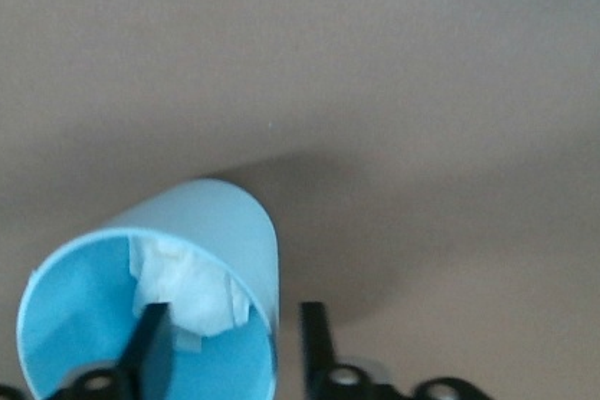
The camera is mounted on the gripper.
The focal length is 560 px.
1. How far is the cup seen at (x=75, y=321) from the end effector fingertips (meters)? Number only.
0.051
